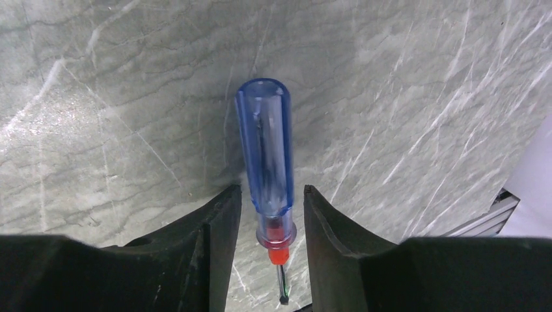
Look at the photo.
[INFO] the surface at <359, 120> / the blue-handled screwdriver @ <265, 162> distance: 6.8 cm.
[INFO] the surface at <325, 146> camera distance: 16.2 cm.
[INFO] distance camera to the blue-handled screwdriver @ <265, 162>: 12.4 cm.
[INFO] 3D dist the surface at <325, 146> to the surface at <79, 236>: 13.0 cm.
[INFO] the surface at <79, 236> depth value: 12.8 cm.
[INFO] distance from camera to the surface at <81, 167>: 11.1 cm.
